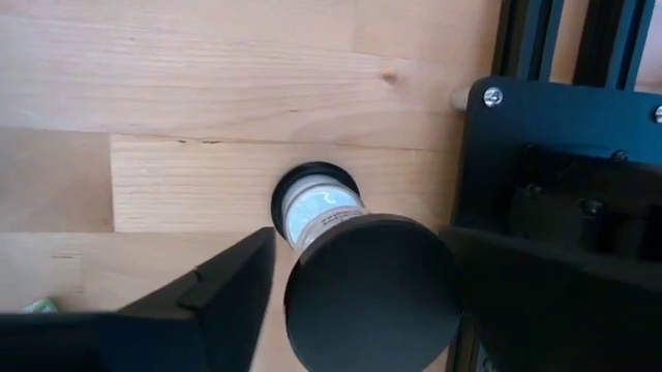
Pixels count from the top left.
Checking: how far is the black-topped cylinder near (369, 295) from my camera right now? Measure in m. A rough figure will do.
about 0.08 m

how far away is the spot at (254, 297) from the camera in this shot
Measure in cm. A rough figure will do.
about 9 cm

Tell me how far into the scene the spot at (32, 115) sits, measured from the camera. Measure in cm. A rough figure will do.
about 14 cm

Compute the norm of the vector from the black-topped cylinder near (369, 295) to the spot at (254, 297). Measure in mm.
about 29 mm

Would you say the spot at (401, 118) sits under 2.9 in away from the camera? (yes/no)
no

